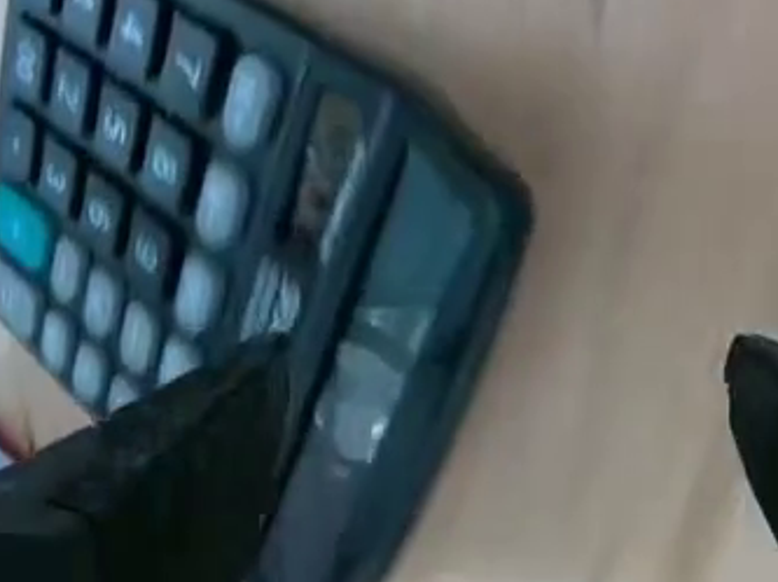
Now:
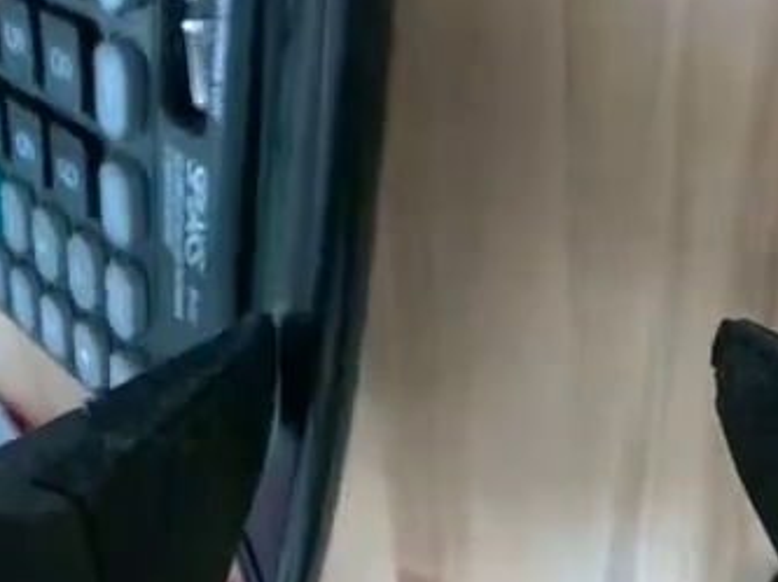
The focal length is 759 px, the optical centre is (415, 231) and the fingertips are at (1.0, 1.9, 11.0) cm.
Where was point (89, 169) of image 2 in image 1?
[172, 258]
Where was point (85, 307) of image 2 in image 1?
[130, 365]
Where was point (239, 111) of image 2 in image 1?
[348, 259]
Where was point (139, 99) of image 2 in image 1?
[243, 218]
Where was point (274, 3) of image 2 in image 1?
[406, 187]
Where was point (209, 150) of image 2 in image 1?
[309, 279]
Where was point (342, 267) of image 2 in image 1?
[432, 405]
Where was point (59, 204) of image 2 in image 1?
[125, 274]
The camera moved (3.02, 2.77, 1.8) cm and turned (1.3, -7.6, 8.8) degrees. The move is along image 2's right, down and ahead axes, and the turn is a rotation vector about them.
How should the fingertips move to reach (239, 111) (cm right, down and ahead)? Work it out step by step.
Same point in image 1: (348, 259)
Lens distortion: small
Without the rotation = (348, 259) rotated by (-1.3, 7.6, -8.8) degrees = (455, 278)
Shift in x = 455 - 239 = 216 px
Pixels from centre = 455 - 415 = 40 px
Depth = (focal length * move right - pixels from centre * move ahead) / shift = (759 * 3.02 - 40 * 1.8) / 216 = (2292.18 - 72) / 216 = 2220.18 / 216 = 10.3 cm
Right of the camera = (x - centre x) * depth / focal length = (239 - 415) * 10.3 / 759 = -2.4 cm
Down from the camera = (y - centre y) * depth / focal length = (111 - 231) * 10.3 / 759 = -1.6 cm
From the fingertips = (right, down, depth) - fingertips = (-2.4, -1.6, 10.3) - (1.0, 1.9, 11.0) = (-3.4, -3.5, -0.7) cm
Between the fingers? no
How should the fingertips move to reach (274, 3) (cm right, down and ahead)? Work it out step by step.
Same point in image 1: (406, 187)
Lens distortion: small
Without the rotation = (406, 187) rotated by (-1.3, 7.6, -8.8) degrees = (501, 198)
Shift in x = 501 - 274 = 227 px
Pixels from centre = 501 - 415 = 86 px
Depth = (focal length * move right - pixels from centre * move ahead) / shift = (759 * 3.02 - 86 * 1.8) / 227 = (2292.18 - 154.8) / 227 = 2137.38 / 227 = 9.4 cm
Right of the camera = (x - centre x) * depth / focal length = (274 - 415) * 9.4 / 759 = -1.7 cm
Down from the camera = (y - centre y) * depth / focal length = (3 - 231) * 9.4 / 759 = -2.8 cm
From the fingertips = (right, down, depth) - fingertips = (-1.7, -2.8, 9.4) - (1.0, 1.9, 11.0) = (-2.7, -4.7, -1.6) cm
Between the fingers? no
